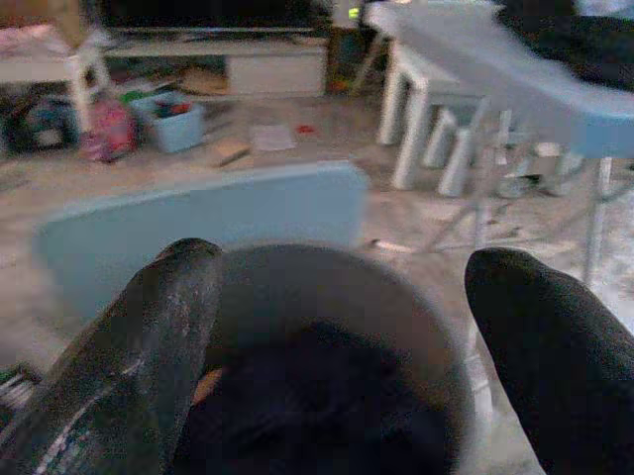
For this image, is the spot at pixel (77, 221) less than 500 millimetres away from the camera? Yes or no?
yes

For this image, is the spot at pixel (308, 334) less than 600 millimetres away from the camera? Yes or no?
yes

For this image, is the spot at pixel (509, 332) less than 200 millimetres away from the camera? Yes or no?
yes

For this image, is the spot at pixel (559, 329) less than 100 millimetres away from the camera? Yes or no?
yes

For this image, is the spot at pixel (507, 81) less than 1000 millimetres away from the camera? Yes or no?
yes

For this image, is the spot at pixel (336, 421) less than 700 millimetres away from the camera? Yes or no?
yes

